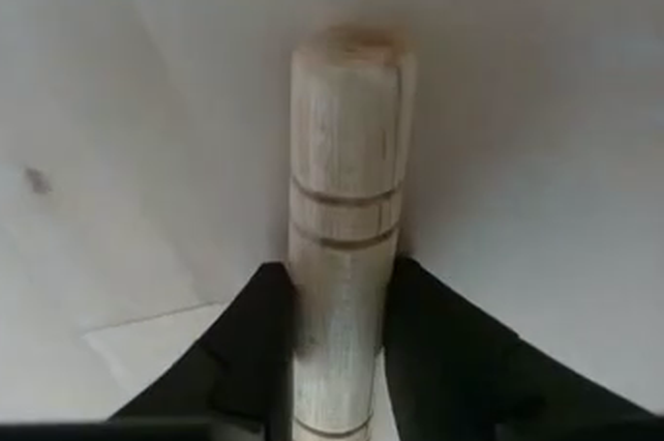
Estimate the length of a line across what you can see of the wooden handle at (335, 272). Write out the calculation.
Real span ≈ 1.5 cm
Endpoints: (289, 271), (389, 274)
Apparent span = √((389 - 289)² + (274 - 271)²) = 100 px
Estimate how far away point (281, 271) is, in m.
0.101
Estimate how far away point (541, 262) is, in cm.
9.2
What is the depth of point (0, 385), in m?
0.133
